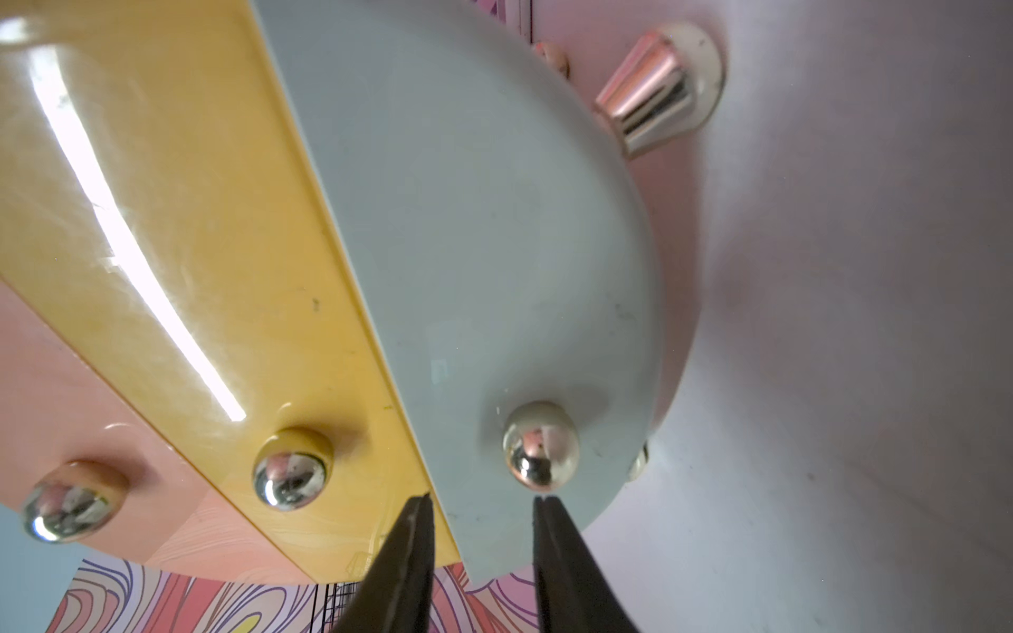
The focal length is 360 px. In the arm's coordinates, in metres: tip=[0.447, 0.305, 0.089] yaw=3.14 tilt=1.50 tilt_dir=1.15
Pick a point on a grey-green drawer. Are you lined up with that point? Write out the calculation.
Grey-green drawer: at (483, 219)
Spot straight below the gripper: (796, 466)
Error right in the image ≈ -0.068 m
Error up in the image ≈ 0.021 m
Image right, in the arm's axes = (cos(yaw), sin(yaw)) = (cos(3.14), sin(3.14)) = (-1.000, 0.002)
Image up, in the arm's axes = (-sin(yaw), cos(yaw)) = (-0.002, -1.000)
Move = error right * image right + error up * image up = -0.068 * (-1.000, 0.002) + 0.021 * (-0.002, -1.000) = (0.068, -0.021) m
Goal = tip + move = (0.447, 0.305) + (0.068, -0.021) = (0.515, 0.284) m
Length of the move = sqrt(0.068^2 + (-0.021)^2) = 0.071 m
Lined up (within 0.02 m)? 0.071 >= 0.02, so no
